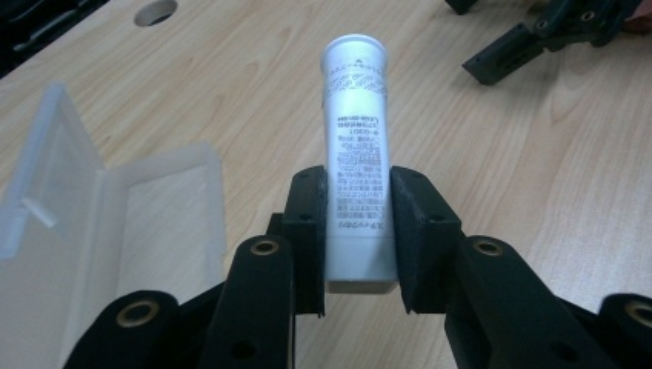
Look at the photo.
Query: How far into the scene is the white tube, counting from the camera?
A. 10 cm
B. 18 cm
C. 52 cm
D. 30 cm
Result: A
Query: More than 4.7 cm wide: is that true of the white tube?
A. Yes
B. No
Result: B
